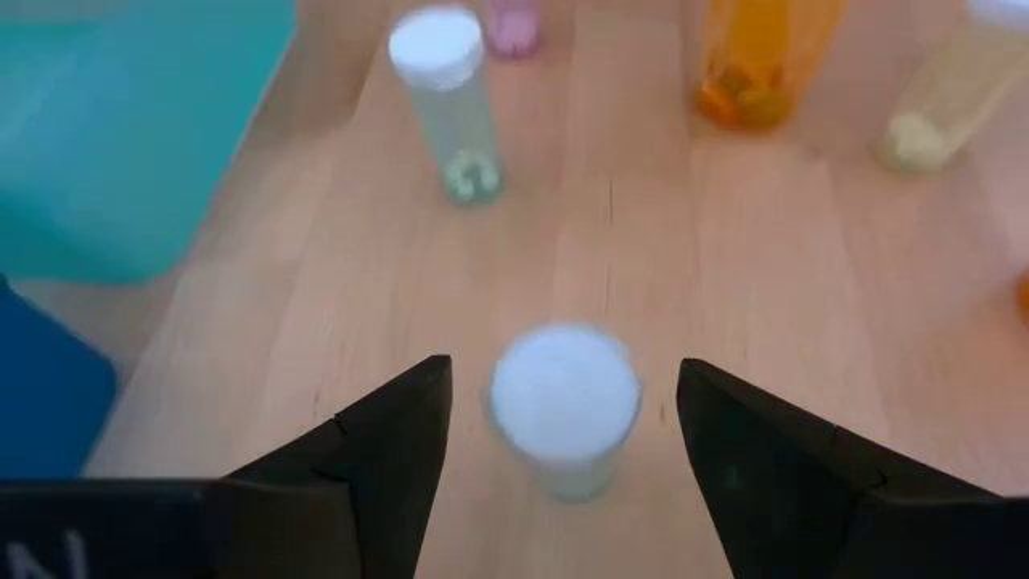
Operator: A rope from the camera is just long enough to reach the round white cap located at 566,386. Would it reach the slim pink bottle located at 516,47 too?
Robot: no
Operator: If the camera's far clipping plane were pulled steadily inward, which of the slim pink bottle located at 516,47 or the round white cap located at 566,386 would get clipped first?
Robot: the slim pink bottle
